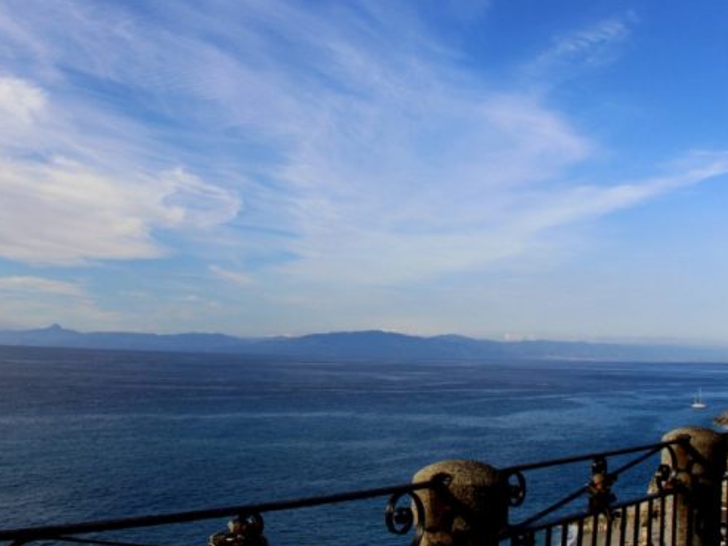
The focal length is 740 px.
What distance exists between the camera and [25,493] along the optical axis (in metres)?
43.6

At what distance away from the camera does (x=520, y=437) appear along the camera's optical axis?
206 feet

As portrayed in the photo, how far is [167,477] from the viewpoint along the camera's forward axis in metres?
47.6

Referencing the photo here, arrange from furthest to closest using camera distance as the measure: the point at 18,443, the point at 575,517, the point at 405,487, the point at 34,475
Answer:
the point at 18,443, the point at 34,475, the point at 575,517, the point at 405,487

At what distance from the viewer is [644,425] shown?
73366 mm

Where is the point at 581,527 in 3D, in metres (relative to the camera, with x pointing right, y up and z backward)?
(1.13, -1.32, -3.76)

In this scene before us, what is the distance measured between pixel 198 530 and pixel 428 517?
1477 inches

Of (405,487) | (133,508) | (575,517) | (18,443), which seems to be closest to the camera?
(405,487)

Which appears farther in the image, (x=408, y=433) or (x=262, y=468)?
(x=408, y=433)

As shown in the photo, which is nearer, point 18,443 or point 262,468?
point 262,468

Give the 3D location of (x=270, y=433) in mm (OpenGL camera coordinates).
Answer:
(-8090, -14163, -66683)

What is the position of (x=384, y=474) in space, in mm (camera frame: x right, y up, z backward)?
(1384, -12653, -46724)

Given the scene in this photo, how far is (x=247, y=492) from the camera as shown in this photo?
4298 centimetres

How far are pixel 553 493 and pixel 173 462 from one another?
86.9 ft

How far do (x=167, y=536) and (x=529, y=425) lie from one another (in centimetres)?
4310

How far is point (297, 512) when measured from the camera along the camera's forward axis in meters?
40.1

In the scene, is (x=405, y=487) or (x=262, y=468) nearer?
(x=405, y=487)

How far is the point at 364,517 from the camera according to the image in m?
38.1

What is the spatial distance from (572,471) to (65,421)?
4976cm

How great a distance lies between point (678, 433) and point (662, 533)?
29.8 inches

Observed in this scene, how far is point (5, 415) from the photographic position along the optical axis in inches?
3130

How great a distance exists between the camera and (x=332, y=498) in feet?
9.56

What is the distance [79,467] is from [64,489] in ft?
25.9
